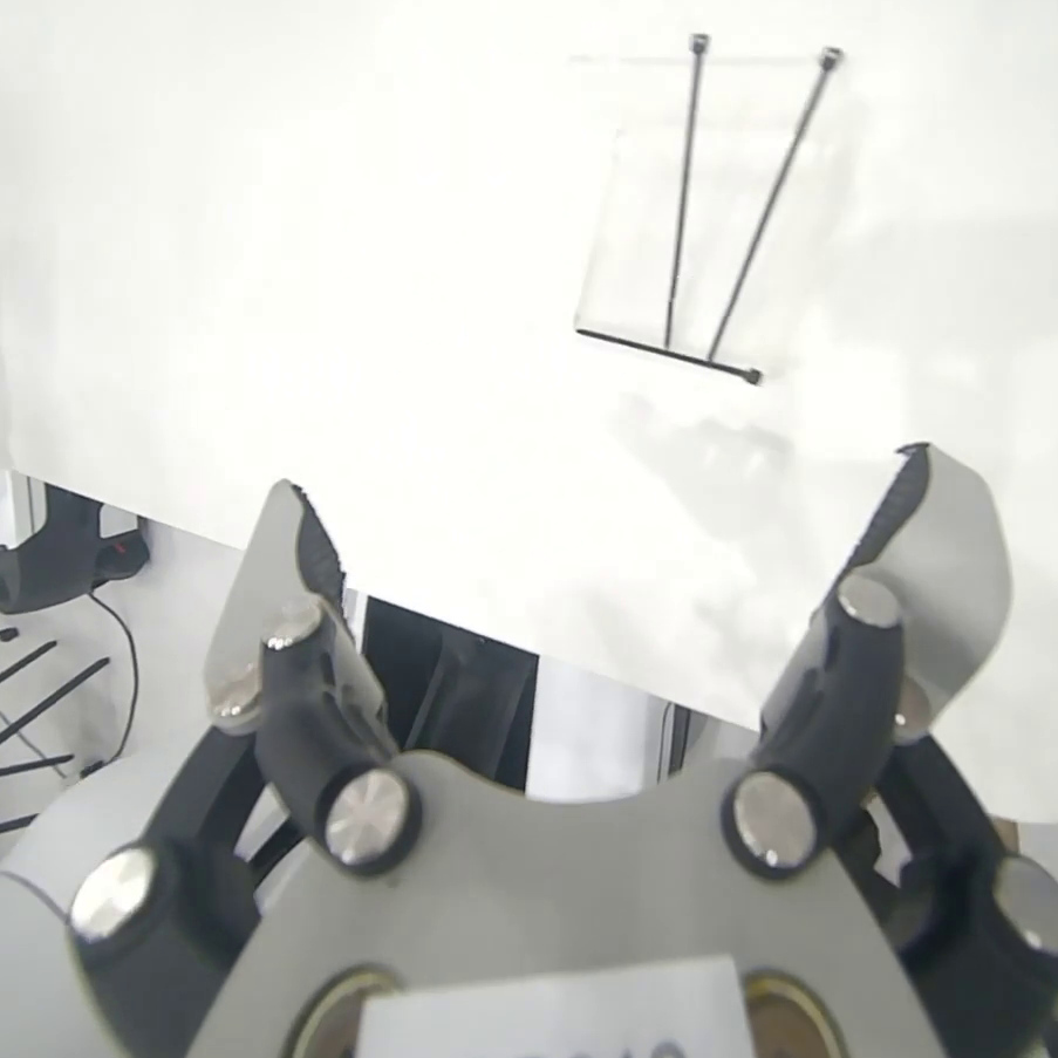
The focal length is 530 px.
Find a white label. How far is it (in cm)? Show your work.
Position in the image: (661, 1032)
Endpoints: (360, 1030), (748, 1030)
Span in the image = 748 - 360 = 388 px
Actual span ≈ 3.3 cm
Distance from the camera = focal length * actual span / span in the image = 530 * 3.3 / 388 = 4.5 cm
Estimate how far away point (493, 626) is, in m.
0.270
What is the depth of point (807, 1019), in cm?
4.6
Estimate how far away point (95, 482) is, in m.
0.438
